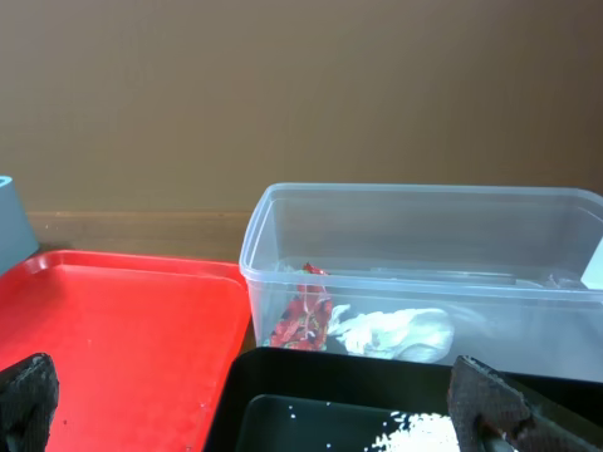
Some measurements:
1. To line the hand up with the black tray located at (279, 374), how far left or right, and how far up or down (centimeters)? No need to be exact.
Shift it 2cm to the right and 16cm down.
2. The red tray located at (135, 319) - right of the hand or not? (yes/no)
No.
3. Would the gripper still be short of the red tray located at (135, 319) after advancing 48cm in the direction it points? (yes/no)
No.
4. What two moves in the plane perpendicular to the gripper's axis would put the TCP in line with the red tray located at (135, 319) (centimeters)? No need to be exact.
Move the gripper 12cm to the left and 18cm down.
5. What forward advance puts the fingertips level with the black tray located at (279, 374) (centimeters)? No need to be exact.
Around 16cm to go.
